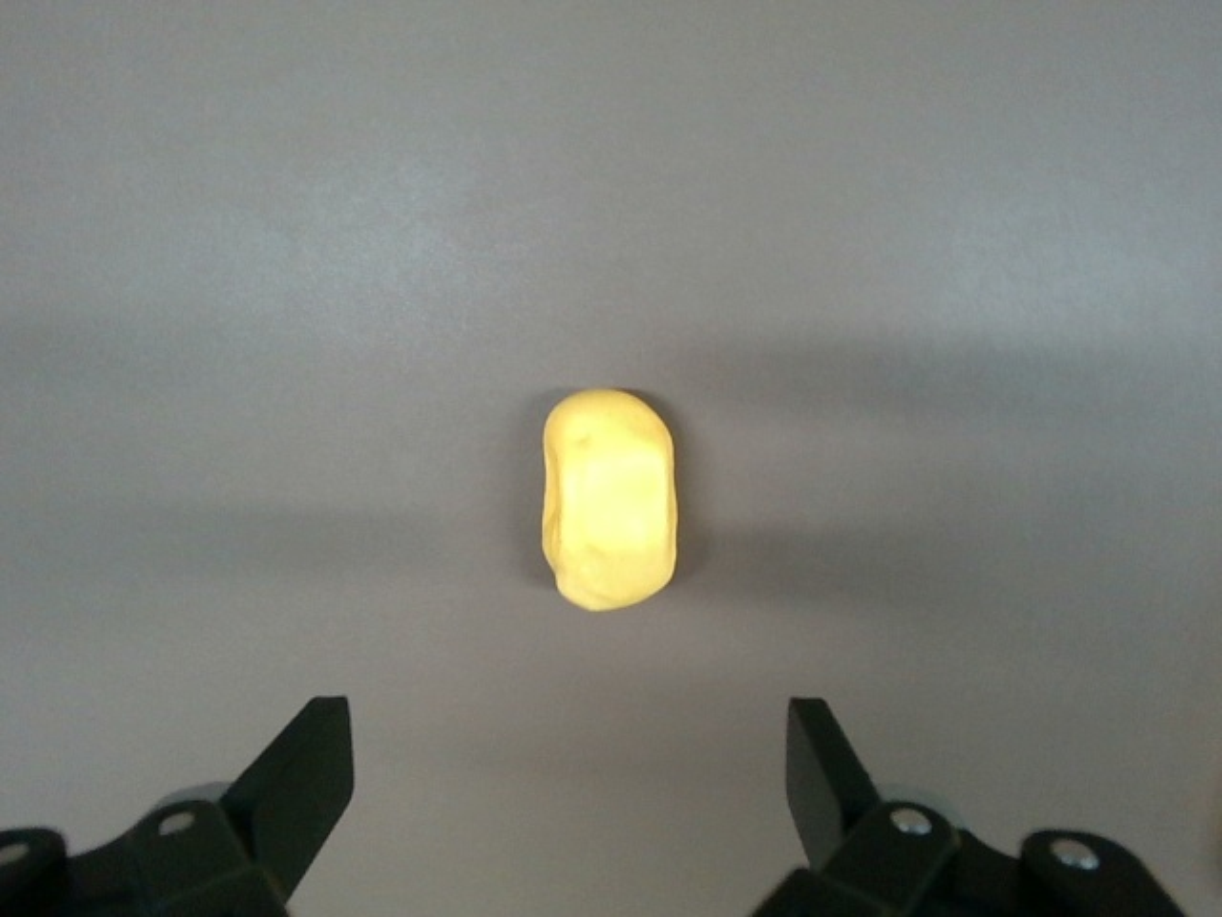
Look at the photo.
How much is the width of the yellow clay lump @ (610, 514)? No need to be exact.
0.05 metres.

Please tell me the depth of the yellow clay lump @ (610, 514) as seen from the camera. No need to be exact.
0.29 metres.

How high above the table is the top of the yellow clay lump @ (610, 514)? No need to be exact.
0.05 metres.

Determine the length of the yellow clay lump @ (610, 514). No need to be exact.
0.09 metres.

